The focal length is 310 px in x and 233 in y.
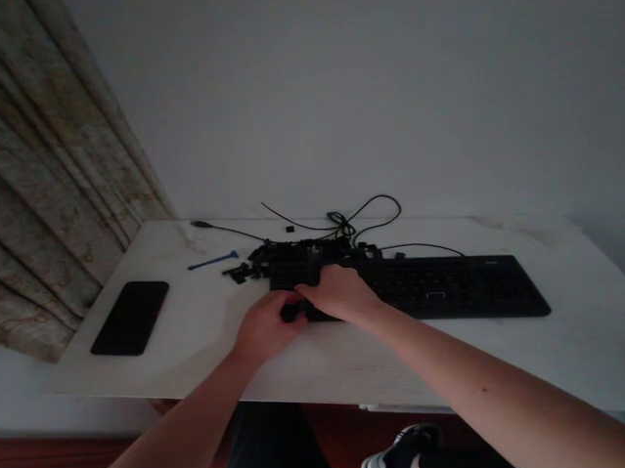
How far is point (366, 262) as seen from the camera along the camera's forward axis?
0.55 meters

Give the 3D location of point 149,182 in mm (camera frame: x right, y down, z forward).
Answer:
(-295, -123, 546)

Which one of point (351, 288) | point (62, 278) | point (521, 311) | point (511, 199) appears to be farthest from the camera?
point (511, 199)

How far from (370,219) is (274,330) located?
35.1 centimetres

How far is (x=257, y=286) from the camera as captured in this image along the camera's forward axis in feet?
1.65

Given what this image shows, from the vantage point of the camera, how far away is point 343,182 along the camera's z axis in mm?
642

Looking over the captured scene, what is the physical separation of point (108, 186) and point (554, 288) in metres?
0.74

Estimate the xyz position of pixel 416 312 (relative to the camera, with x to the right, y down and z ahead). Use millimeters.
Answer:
(157, 160, 462)

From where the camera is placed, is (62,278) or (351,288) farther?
(62,278)

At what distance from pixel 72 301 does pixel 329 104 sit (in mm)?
649

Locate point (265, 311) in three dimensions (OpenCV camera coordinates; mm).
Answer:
(-64, 141, 396)

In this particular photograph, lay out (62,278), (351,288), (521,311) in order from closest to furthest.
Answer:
(351,288) < (62,278) < (521,311)

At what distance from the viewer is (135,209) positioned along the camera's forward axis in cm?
59.3

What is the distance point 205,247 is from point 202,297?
5.58 inches

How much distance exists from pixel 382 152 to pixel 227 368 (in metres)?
0.58

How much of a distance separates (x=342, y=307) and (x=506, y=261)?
1.204 ft

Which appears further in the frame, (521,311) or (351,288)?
(521,311)

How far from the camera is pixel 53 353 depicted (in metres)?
0.39

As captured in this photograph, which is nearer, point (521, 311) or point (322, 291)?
point (322, 291)

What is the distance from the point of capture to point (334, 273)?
37.4cm

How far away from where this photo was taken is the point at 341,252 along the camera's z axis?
0.57 meters

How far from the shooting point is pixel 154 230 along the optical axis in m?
0.61

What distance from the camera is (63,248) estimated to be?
39.0 cm
